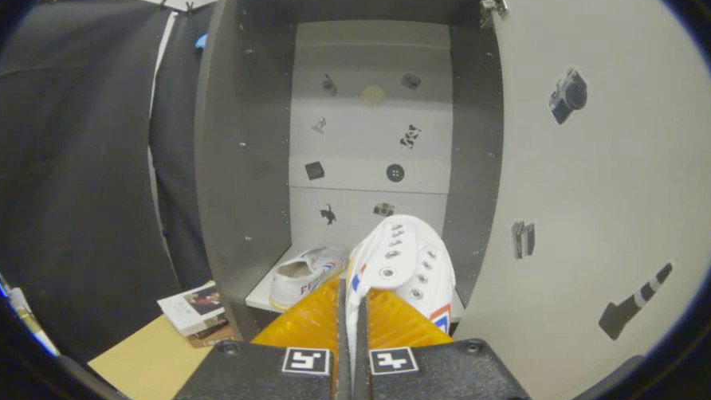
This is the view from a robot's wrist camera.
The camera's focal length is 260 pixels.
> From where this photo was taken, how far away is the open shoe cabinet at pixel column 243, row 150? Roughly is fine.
33 cm
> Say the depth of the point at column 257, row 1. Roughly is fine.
25 cm
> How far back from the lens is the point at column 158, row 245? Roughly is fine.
83 cm
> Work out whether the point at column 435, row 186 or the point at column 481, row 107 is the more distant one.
The point at column 435, row 186
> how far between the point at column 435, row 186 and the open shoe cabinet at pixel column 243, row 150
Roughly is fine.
36 cm
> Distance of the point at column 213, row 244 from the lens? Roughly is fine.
28 cm
